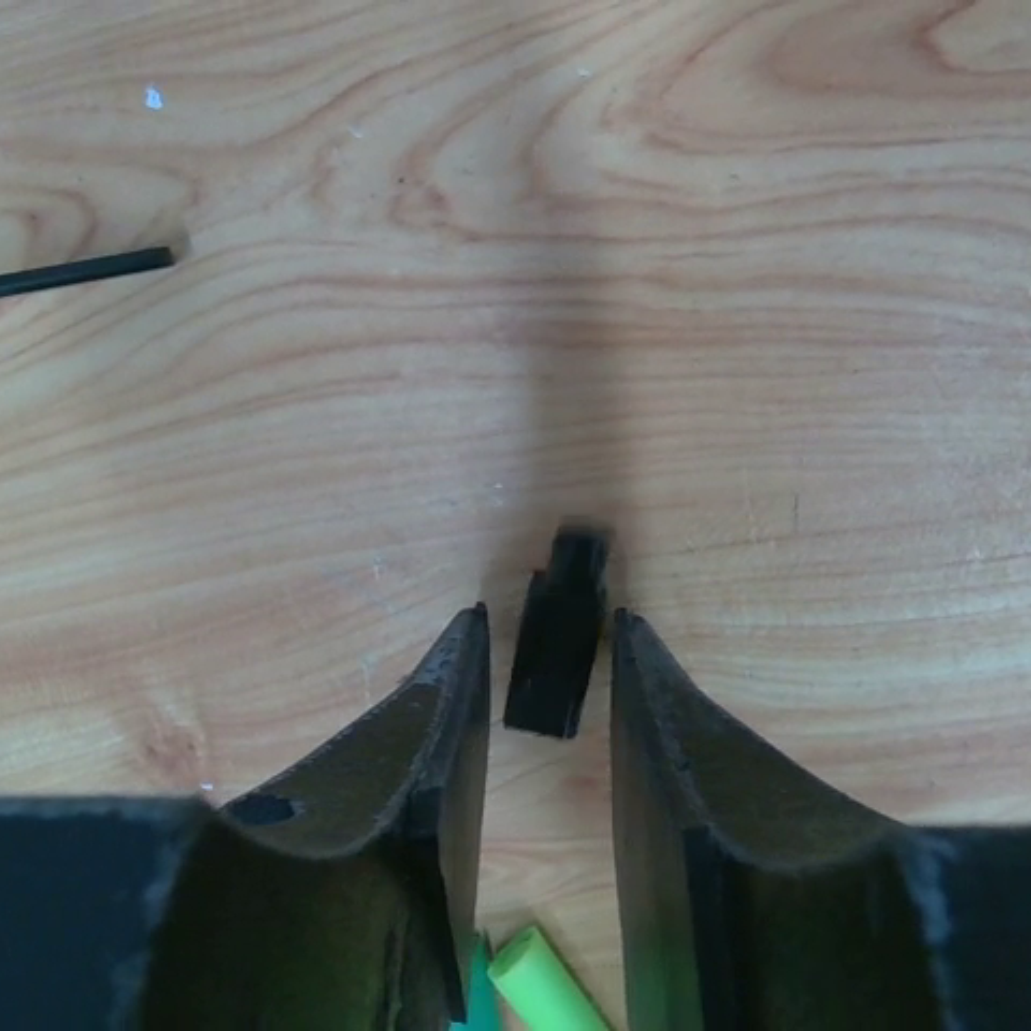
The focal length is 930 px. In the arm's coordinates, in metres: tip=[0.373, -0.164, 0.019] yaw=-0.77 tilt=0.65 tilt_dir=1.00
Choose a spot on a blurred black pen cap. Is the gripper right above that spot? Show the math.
Blurred black pen cap: pixel (555, 645)
Spot straight below the gripper: (553, 632)
Error right in the image ≈ 0.001 m
Error up in the image ≈ -0.002 m
Image right, in the arm's axes = (cos(yaw), sin(yaw)) = (cos(-0.77), sin(-0.77)) = (0.718, -0.696)
Image up, in the arm's axes = (-sin(yaw), cos(yaw)) = (0.696, 0.718)
Move = error right × image right + error up × image up = 0.001 × (0.718, -0.696) + (-0.002) × (0.696, 0.718) = (-0.001, -0.002) m
New position = tip + move = (0.373, -0.164) + (-0.001, -0.002) = (0.372, -0.166) m
Distance to move = √((-0.001)² + (-0.002)²) = 0.002 m
Lined up (within 0.02 m)? 0.002 < 0.02, so yes
